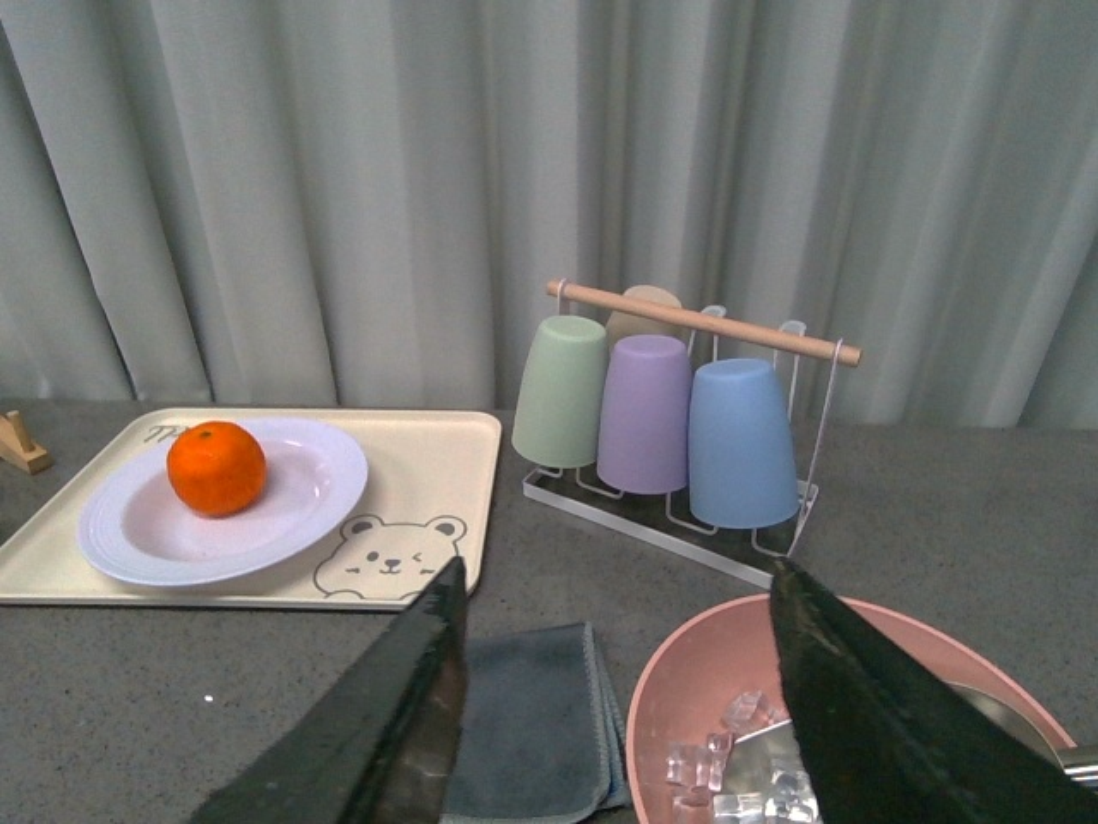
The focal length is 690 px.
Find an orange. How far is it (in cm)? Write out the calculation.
Location: (215, 462)
Edges: (196, 425), (238, 510)
Apparent size = sqrt((238 - 196)^2 + (510 - 425)^2) = 95 px
Real size: about 8.0 cm
Depth = focal length * real size / apparent size = 690 * 8.0 / 95 = 58.1 cm
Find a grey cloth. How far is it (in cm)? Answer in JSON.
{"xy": [542, 730], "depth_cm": 39.9}
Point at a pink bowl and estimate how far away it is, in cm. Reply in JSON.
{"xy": [717, 656], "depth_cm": 37.0}
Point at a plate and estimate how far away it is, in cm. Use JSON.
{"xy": [143, 539], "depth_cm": 54.0}
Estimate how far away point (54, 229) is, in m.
0.66
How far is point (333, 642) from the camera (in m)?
0.47
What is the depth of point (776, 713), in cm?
37.2
